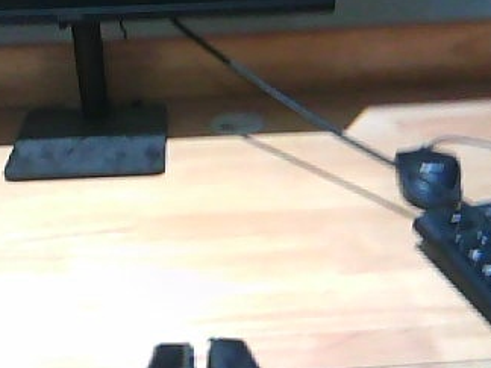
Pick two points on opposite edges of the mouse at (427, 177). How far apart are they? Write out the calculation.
True size ~ 5.7 cm
Opposite edges: (398, 182), (460, 173)
Size in pixels = sqrt((460 - 398)**2 + (182 - 173)**2) = 63 px
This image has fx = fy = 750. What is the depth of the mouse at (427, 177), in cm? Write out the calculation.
Distance from the camera = focal length * true size / size in pixels = 750 * 5.7 / 63 = 67.9 cm
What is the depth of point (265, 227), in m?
0.714
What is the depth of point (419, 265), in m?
0.645
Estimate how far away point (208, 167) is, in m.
0.834
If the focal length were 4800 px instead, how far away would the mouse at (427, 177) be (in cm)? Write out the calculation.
Distance from the camera = focal length * true size / size in pixels = 4800 * 5.7 / 63 = 434.3 cm
